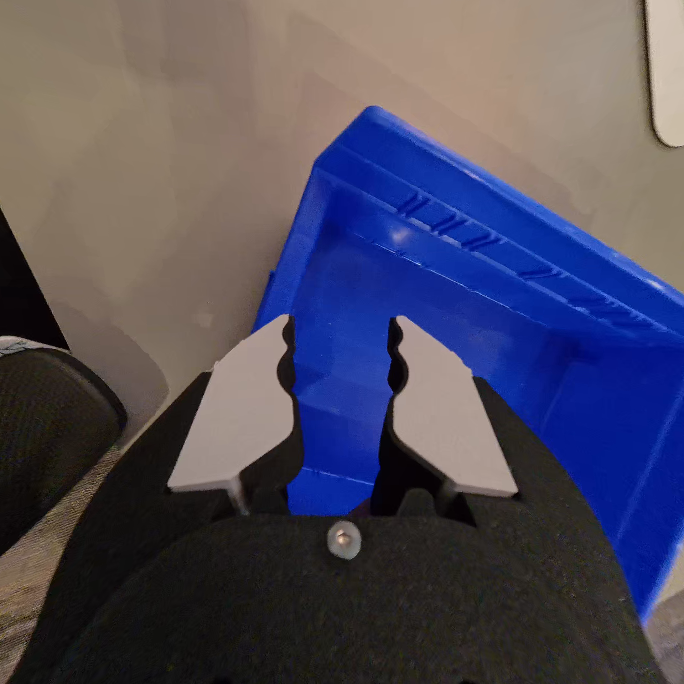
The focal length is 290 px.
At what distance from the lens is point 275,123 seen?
193mm

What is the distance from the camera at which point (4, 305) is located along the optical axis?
0.18 metres

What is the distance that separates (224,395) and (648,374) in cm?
30.4

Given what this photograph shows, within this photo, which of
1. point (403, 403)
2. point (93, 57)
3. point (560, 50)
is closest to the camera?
point (403, 403)

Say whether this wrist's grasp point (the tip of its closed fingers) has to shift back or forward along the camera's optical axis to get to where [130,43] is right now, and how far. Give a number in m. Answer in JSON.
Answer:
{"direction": "forward", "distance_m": 0.027}

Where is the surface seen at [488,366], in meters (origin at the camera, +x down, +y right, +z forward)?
(0.022, 0.131, 0.255)

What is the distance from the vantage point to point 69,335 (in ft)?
0.60

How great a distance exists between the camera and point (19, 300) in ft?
0.60

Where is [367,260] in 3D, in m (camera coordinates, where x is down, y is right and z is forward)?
(-0.061, 0.019, 0.217)

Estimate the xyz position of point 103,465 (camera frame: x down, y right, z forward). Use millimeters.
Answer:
(378, -731, 879)

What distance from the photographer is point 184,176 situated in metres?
0.19

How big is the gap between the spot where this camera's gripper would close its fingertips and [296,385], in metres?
0.09

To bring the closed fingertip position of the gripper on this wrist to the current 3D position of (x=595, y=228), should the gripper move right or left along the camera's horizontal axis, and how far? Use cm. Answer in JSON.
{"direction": "right", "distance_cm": 23.1}

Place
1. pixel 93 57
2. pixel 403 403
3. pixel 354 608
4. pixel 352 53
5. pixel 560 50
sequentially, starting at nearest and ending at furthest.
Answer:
pixel 354 608
pixel 403 403
pixel 93 57
pixel 352 53
pixel 560 50

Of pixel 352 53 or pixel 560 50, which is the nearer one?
pixel 352 53

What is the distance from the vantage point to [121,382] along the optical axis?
19.3cm

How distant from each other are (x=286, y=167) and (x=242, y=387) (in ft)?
0.58

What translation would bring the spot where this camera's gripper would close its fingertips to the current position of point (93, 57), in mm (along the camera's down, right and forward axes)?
(-155, -145, 24)

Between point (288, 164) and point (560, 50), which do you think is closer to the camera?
point (288, 164)

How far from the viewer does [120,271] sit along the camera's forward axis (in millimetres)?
185

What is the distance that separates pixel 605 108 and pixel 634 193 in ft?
0.26

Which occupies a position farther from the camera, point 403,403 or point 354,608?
point 403,403

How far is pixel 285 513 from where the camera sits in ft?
0.19

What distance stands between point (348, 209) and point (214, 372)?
5.44 inches

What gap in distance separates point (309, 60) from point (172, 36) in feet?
0.27

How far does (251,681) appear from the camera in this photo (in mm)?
36

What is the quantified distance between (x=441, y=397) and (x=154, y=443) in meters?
0.08
